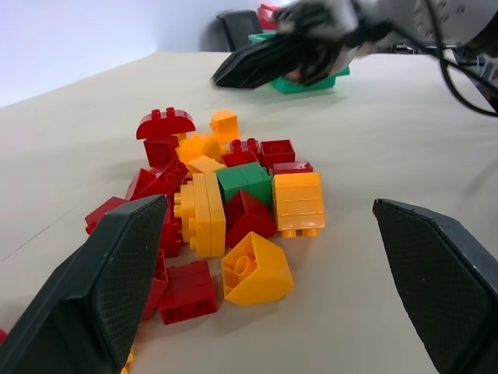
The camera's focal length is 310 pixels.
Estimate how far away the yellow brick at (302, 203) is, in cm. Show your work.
Physical span: about 3.3 cm
Opposite edges: (274, 206), (323, 202)
Span in the image = sqrt((323 - 274)^2 + (206 - 202)^2) = 49 px
Depth = focal length * physical span / span in the image = 310 * 3.3 / 49 = 20.9 cm
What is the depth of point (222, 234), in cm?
19.6
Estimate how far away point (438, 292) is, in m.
0.070
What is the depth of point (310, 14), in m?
0.229
